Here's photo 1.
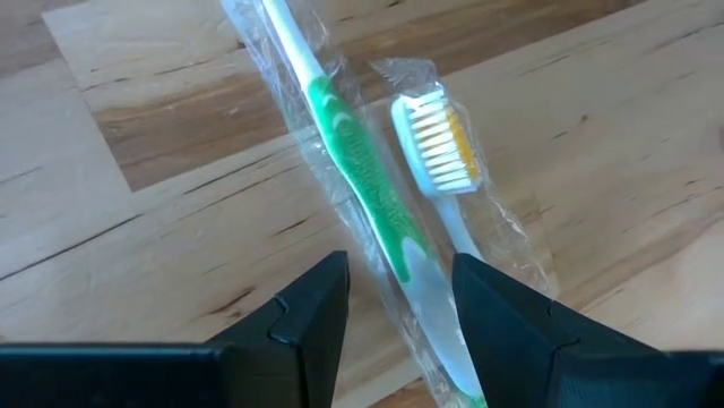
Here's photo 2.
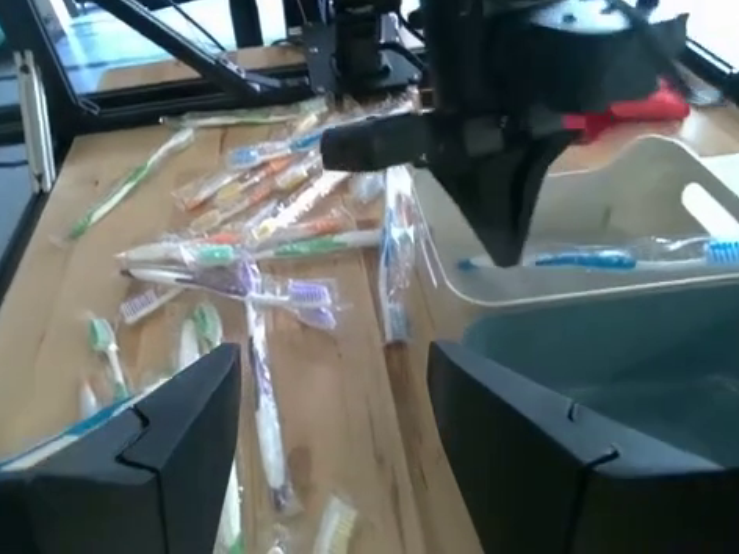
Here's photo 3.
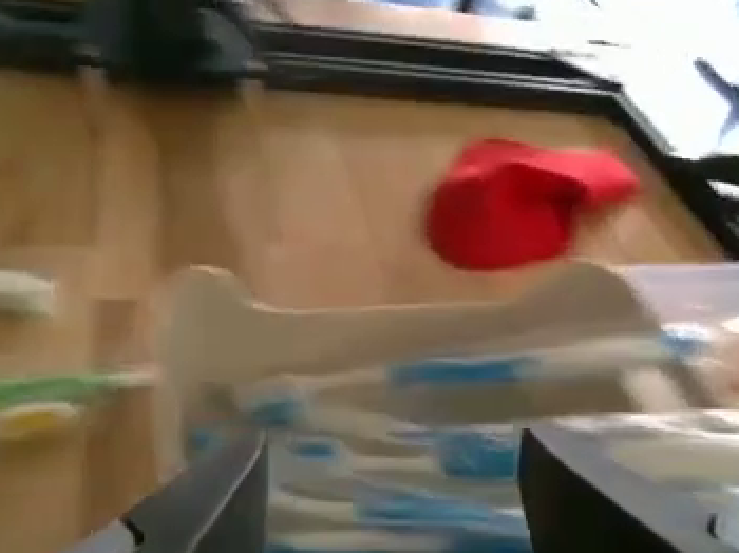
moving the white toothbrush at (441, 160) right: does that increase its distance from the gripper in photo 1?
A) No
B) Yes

B

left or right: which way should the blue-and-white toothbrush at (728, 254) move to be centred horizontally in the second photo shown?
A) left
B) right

A

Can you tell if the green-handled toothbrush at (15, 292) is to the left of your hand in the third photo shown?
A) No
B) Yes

B

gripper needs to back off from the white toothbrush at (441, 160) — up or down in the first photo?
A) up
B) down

B

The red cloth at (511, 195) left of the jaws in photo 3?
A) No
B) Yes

A

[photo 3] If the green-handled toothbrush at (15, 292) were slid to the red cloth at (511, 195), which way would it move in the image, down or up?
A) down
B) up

B

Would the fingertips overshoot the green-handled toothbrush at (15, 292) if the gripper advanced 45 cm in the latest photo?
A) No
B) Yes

B

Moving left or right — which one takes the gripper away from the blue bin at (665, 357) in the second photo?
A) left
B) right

A

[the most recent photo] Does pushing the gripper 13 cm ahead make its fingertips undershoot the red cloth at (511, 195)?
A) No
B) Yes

B

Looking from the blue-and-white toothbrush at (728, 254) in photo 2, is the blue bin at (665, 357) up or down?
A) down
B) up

A

